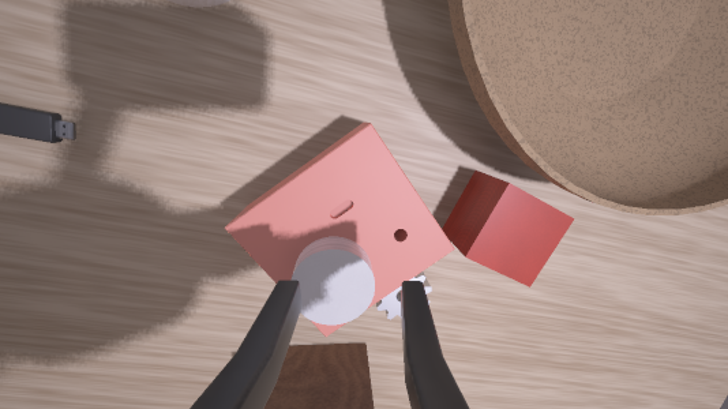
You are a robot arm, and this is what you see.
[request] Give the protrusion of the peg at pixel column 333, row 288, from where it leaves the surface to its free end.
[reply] 1.5 centimeters.
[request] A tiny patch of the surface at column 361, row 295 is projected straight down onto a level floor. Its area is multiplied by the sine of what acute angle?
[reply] 90 deg.
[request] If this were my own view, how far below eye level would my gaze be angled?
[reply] 75 deg.
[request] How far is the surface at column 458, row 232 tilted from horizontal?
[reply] 90 deg.
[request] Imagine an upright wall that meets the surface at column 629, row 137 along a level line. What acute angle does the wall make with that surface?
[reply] 57 deg.
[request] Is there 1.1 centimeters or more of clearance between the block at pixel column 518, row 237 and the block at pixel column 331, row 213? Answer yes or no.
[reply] No.
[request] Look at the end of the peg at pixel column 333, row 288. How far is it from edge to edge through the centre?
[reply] 3.5 centimeters.
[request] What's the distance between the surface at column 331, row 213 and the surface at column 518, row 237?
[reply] 9.0 centimeters.
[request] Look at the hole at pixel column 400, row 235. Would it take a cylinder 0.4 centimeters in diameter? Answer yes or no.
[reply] Yes.
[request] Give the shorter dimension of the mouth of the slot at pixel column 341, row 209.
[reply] 0.4 centimeters.
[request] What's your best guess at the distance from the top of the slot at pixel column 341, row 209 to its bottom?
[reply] 0.3 centimeters.
